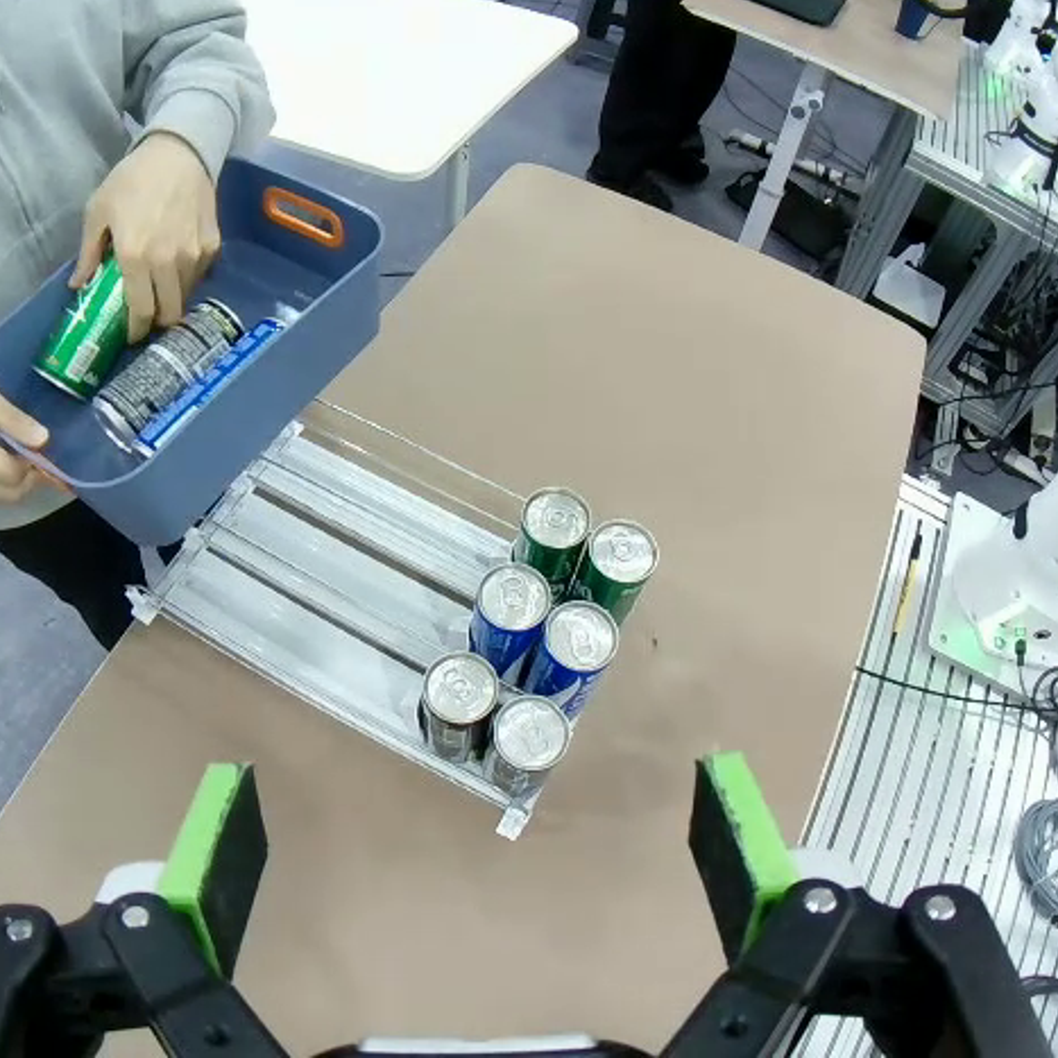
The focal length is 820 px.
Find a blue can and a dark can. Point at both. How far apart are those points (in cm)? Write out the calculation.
Blue can: pixel (578, 640), depth ≈ 54.8 cm
Dark can: pixel (619, 560), depth ≈ 58.1 cm
Gap in the image plane ≈ 6.2 cm
Depth gap = 58.1 - 54.8 = 3.3 cm
Total distance = √(gap in the image plane² + depth gap²) = √(6.2² + 3.3²) = 7.0 cm
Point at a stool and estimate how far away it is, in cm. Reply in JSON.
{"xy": [599, 14], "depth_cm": 268.4}
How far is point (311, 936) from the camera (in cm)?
56.1
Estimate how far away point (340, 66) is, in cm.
116.3
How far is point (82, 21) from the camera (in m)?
0.50
